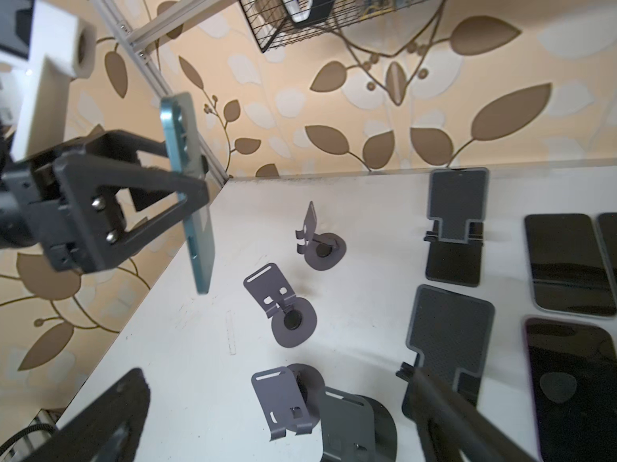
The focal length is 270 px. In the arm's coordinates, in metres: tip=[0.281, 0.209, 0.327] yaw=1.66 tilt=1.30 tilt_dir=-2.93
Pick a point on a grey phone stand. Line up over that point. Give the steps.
Grey phone stand: at (287, 386)
Spot straight below the gripper: below the picture
Error right in the picture: about -0.095 m
Error up in the picture: about 0.081 m
Picture right, in the arm's axes = (cos(yaw), sin(yaw)) = (cos(1.66), sin(1.66)) = (-0.089, 0.996)
Picture up, in the arm's axes = (-sin(yaw), cos(yaw)) = (-0.996, -0.089)
Move = error right * picture right + error up * picture up = -0.095 * (-0.089, 0.996) + 0.081 * (-0.996, -0.089) = (-0.072, -0.102) m
Goal = tip + move = (0.281, 0.209) + (-0.072, -0.102) = (0.209, 0.107) m
Length of the move = sqrt((-0.072)^2 + (-0.102)^2) = 0.125 m
Lined up already (within 0.02 m)? 0.125 >= 0.02, so no
